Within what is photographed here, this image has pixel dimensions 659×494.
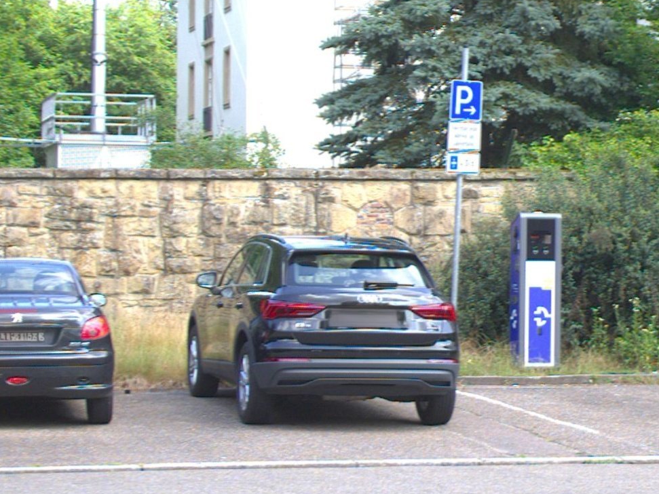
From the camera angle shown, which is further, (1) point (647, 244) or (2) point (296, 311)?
(1) point (647, 244)

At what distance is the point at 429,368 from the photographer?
19041 mm

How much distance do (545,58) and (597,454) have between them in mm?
12719

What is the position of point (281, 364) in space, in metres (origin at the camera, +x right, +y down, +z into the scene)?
(-0.40, 0.96, 19.11)

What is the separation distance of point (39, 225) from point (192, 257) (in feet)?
5.87

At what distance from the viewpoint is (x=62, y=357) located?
1896 cm

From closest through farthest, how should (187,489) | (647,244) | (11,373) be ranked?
(187,489)
(11,373)
(647,244)

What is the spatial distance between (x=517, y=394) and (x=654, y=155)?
479cm

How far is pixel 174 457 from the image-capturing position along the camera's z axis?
16.9 m

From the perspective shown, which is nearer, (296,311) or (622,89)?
(296,311)

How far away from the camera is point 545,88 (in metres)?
29.0

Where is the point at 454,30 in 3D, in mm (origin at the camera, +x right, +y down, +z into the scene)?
(1574, -2717, 29334)

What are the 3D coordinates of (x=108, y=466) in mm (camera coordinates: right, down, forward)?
(-1562, 1538, 16461)

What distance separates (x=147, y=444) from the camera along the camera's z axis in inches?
706

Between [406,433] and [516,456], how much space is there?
1.73 m

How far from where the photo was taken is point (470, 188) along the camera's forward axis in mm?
27621

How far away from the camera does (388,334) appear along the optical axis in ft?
62.7

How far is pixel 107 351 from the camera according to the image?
1908 centimetres

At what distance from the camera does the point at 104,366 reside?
1906 centimetres

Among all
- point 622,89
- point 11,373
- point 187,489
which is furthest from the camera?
point 622,89

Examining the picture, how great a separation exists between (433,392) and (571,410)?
5.98 feet

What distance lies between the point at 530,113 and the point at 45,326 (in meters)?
12.3

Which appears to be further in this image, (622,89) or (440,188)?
(622,89)
